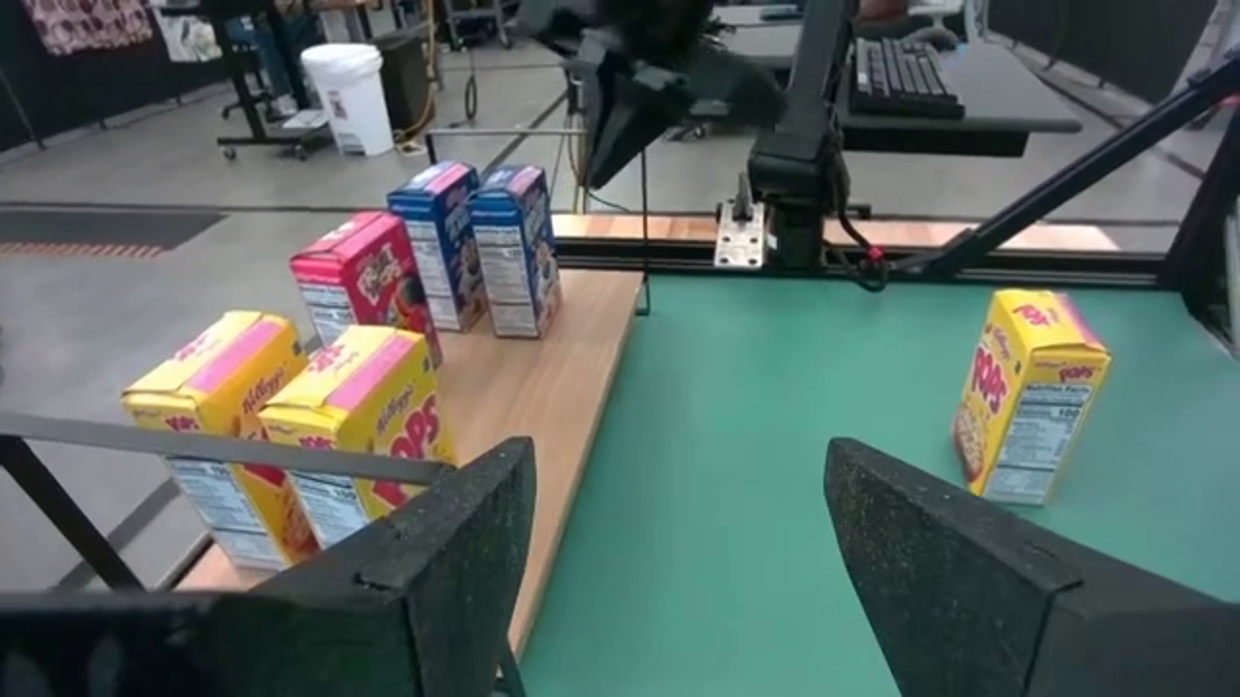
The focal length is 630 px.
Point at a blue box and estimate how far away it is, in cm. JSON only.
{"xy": [429, 202], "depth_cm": 46.8}
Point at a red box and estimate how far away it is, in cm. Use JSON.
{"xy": [355, 270], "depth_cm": 39.2}
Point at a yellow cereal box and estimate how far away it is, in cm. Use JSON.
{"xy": [1039, 357], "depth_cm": 34.6}
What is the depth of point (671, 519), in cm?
41.1
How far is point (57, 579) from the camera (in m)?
1.436
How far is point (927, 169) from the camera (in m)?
3.069
